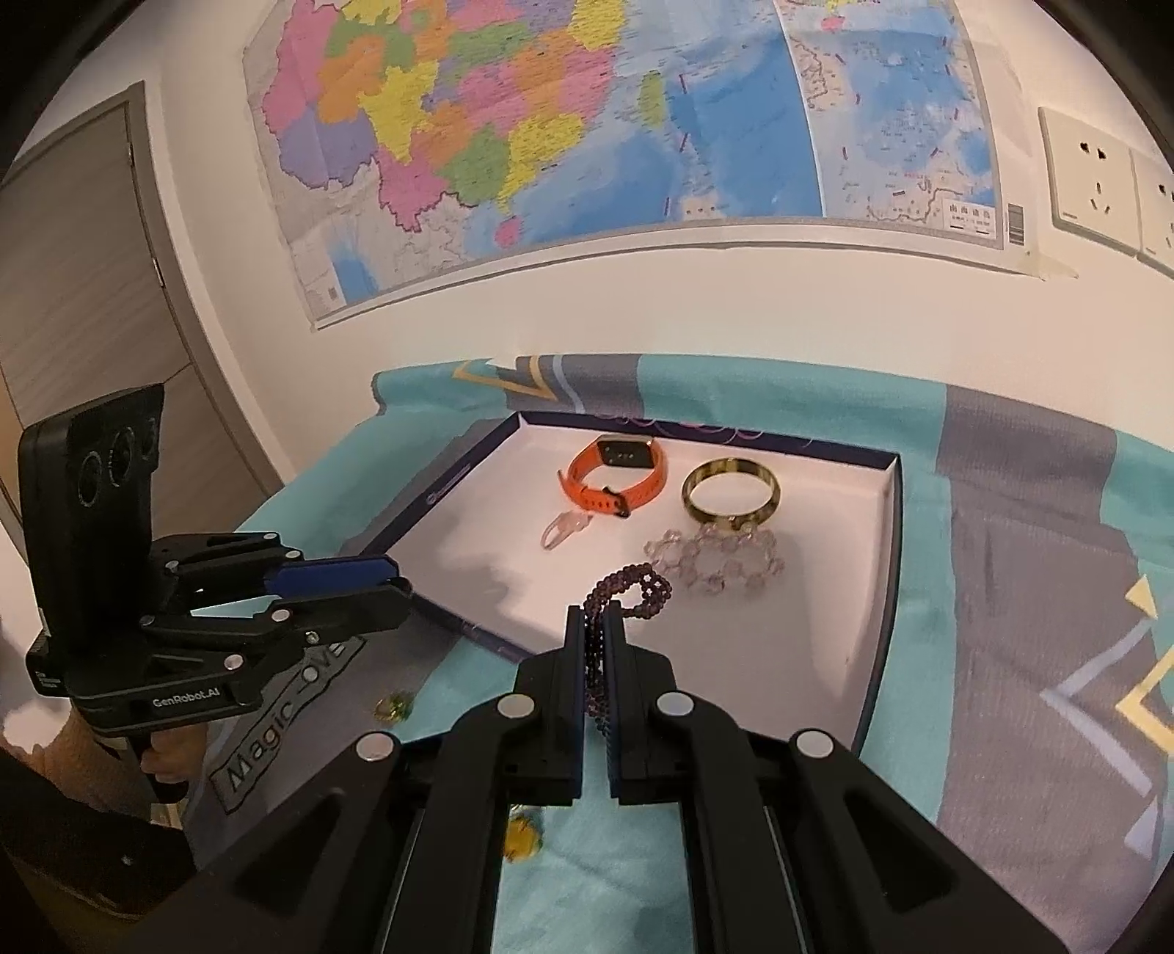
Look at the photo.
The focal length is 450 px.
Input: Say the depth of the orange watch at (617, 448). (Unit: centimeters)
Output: 31.5 centimeters, roughly.
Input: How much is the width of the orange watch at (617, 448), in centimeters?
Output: About 6.9 centimeters across.
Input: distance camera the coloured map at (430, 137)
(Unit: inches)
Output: The camera is 12.5 inches from the coloured map at (430, 137).
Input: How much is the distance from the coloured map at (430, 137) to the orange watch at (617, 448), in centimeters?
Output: I get 37.6 centimeters.
